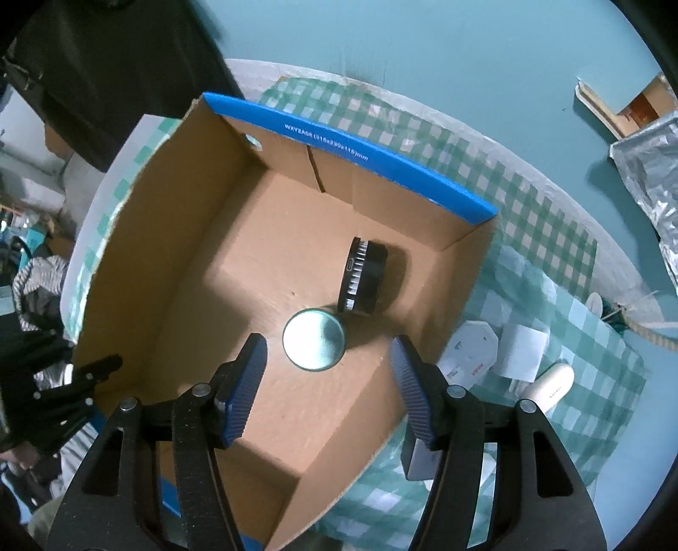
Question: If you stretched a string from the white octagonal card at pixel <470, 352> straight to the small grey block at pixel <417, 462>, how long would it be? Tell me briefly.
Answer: That's roughly 10.8 centimeters.

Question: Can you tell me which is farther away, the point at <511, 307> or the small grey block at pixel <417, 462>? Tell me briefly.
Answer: The more distant is the point at <511, 307>.

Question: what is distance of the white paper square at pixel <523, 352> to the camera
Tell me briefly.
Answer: 18.5 centimeters from the camera.

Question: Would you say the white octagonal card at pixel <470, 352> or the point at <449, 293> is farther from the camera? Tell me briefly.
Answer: Probably the white octagonal card at pixel <470, 352>.

